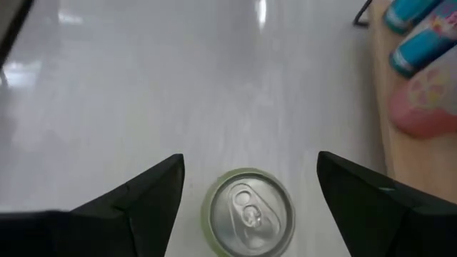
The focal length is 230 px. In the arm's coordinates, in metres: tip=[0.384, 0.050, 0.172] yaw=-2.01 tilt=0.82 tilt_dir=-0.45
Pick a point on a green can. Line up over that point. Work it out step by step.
Green can: at (248, 211)
Going straight down, the gripper lands at: (241, 190)
Gap right in the picture: about 0.004 m
Gap up in the picture: about -0.014 m
Picture right, in the arm's axes = (cos(yaw), sin(yaw)) = (cos(-2.01), sin(-2.01)) = (-0.425, -0.905)
Picture up, in the arm's axes = (-sin(yaw), cos(yaw)) = (0.905, -0.425)
Move = gap right * picture right + gap up * picture up = 0.004 * (-0.425, -0.905) + (-0.014) * (0.905, -0.425) = (-0.014, 0.002) m
Target = tip + move = (0.384, 0.050) + (-0.014, 0.002) = (0.370, 0.052) m
Distance to move = sqrt((-0.014)^2 + 0.002^2) = 0.014 m
Already lined up (within 0.02 m)? 0.014 < 0.02, so yes
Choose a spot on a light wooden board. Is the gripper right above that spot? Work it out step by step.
Light wooden board: at (421, 160)
Going straight down, the gripper lands at: (241, 190)
Gap right in the picture: about 0.203 m
Gap up in the picture: about 0.048 m
Picture right, in the arm's axes = (cos(yaw), sin(yaw)) = (cos(-2.01), sin(-2.01)) = (-0.425, -0.905)
Picture up, in the arm's axes = (-sin(yaw), cos(yaw)) = (0.905, -0.425)
Move = gap right * picture right + gap up * picture up = 0.203 * (-0.425, -0.905) + 0.048 * (0.905, -0.425) = (-0.043, -0.204) m
Target = tip + move = (0.384, 0.050) + (-0.043, -0.204) = (0.341, -0.154) m
Distance to move = sqrt((-0.043)^2 + (-0.204)^2) = 0.208 m
Lined up (within 0.02 m)? 0.208 >= 0.02, so no
